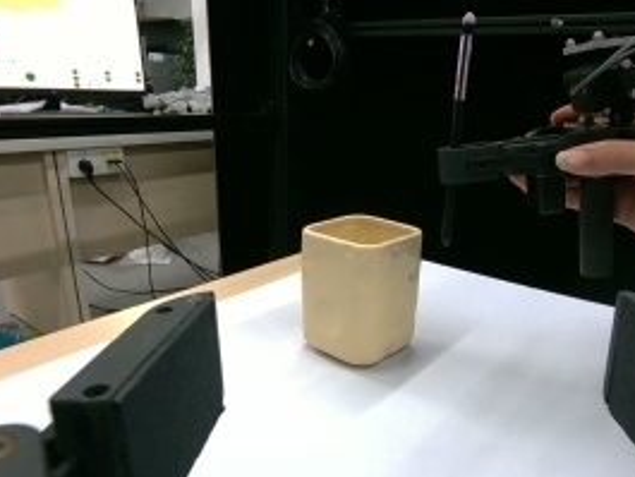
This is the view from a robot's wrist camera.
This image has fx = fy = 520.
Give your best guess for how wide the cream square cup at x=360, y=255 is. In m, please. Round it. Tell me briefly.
0.10m wide.

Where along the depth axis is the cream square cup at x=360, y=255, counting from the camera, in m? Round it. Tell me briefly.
The camera is 0.40m from the cream square cup at x=360, y=255.

